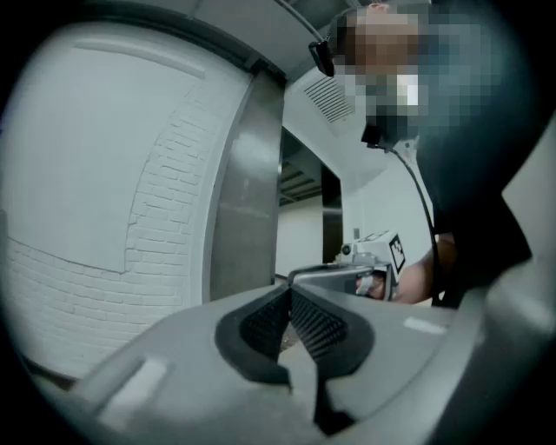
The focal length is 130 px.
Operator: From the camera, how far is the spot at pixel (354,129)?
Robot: 1.947 meters
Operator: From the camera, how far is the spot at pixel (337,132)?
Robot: 2.034 meters
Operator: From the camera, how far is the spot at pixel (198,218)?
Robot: 0.788 meters
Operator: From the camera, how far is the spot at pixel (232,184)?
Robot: 0.767 meters
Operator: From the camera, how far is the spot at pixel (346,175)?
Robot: 3.125 meters
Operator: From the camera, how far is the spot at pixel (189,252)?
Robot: 0.712 meters
